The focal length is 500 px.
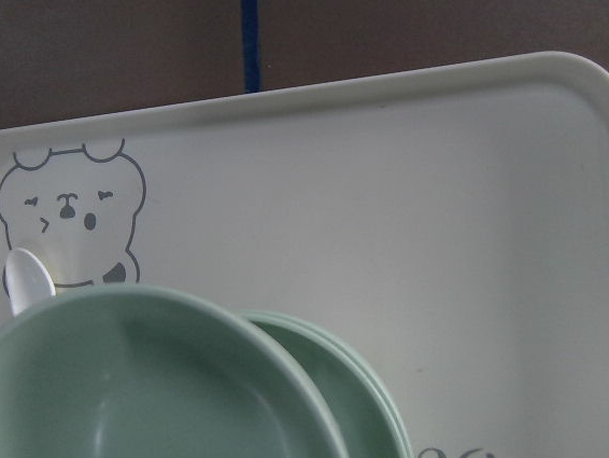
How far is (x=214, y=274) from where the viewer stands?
0.908 feet

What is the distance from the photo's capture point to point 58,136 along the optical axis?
311 mm

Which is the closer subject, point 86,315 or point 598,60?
point 86,315

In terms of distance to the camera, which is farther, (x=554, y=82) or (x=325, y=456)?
(x=554, y=82)

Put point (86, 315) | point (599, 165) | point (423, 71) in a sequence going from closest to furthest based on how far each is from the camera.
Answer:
point (86, 315)
point (599, 165)
point (423, 71)

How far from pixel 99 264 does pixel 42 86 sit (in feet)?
0.407

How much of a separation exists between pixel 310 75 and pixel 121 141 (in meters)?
0.121

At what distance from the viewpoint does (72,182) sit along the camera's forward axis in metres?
0.309

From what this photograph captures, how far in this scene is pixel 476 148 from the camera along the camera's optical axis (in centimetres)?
24.0

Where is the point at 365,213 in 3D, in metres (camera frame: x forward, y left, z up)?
(0.254, -0.031, 0.008)

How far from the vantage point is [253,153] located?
274 millimetres

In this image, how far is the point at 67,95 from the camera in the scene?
31.6cm

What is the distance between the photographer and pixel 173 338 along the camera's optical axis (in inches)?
7.60

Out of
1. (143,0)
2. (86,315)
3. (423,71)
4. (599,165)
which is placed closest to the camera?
(86,315)

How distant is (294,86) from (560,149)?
136 mm

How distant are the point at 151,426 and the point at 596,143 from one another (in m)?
0.226

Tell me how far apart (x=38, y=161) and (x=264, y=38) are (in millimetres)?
164

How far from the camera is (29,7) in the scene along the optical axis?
0.330m

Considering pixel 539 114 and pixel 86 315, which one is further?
pixel 539 114

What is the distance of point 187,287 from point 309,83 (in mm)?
131

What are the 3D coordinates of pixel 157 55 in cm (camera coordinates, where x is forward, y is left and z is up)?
(29.8, 8.8, 10.3)

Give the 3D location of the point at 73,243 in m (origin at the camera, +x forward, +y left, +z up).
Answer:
(0.306, 0.141, -0.009)

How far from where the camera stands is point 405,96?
9.88 inches
